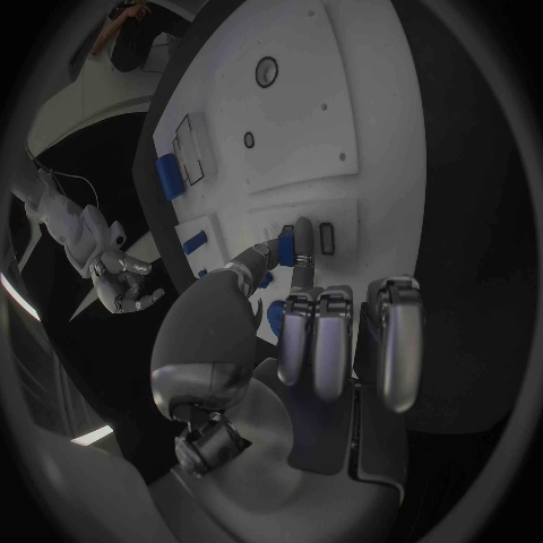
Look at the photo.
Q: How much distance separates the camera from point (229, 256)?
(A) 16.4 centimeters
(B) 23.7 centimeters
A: B
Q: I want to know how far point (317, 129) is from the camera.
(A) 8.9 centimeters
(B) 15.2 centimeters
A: A
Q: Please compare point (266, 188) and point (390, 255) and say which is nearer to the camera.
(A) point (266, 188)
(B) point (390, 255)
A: B
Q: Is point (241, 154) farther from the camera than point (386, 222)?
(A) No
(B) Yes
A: B
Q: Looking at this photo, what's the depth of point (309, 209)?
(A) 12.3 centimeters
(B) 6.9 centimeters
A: A
